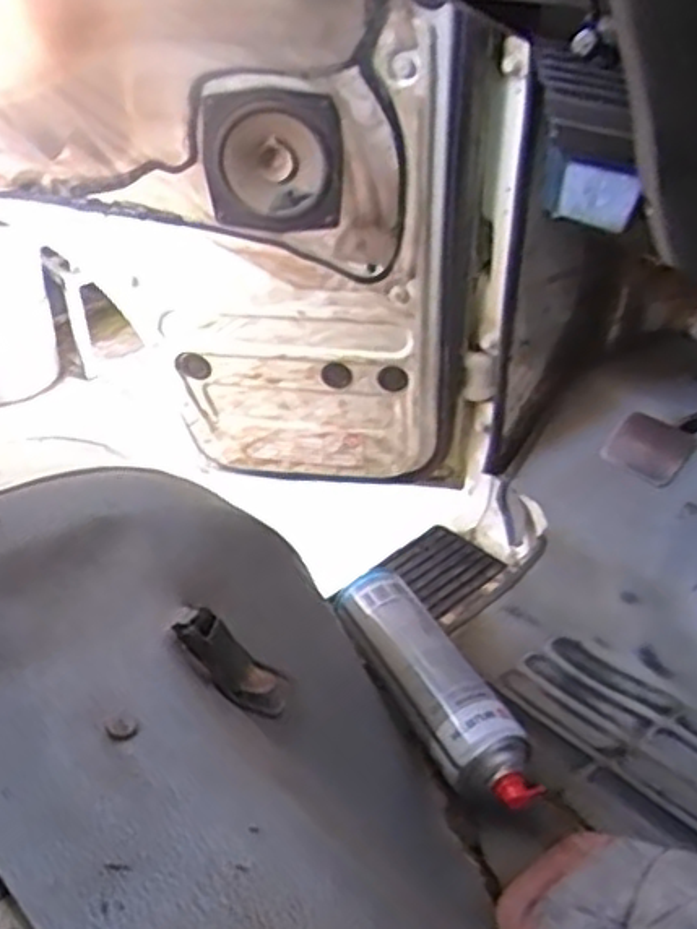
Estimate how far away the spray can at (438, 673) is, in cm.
71.1
